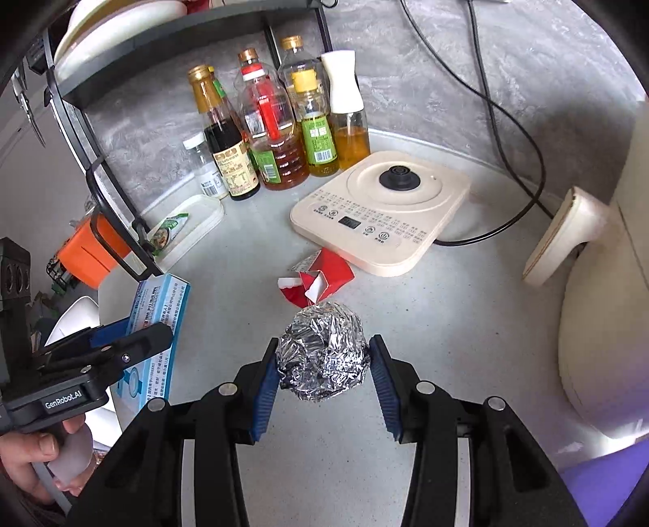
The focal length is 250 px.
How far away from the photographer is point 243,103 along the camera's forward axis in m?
0.298

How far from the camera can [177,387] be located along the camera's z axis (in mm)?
215

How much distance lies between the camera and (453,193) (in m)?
0.277

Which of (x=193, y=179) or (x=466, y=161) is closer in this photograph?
(x=466, y=161)

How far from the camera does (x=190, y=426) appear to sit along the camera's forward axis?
6.2 centimetres

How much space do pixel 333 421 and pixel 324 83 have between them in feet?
1.402

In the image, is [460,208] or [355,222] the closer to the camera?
[355,222]

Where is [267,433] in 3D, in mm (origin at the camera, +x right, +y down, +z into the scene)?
(-48, 132, 179)

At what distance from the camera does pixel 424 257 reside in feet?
0.855

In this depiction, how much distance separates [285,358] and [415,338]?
0.139 m

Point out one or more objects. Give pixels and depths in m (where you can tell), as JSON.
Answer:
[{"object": "cream appliance", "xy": [600, 283]}, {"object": "white tray", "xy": [190, 226], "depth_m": 0.368}, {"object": "black cord", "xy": [511, 170]}]

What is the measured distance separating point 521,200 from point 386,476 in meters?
0.360

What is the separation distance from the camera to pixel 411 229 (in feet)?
0.822

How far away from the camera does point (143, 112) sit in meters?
0.276

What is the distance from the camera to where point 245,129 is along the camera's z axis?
331mm

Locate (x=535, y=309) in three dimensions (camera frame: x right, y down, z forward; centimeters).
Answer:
(22.2, 3.3, 19.1)

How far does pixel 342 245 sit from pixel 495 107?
278 mm

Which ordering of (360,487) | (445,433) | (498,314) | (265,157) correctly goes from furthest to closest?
(265,157) → (498,314) → (360,487) → (445,433)
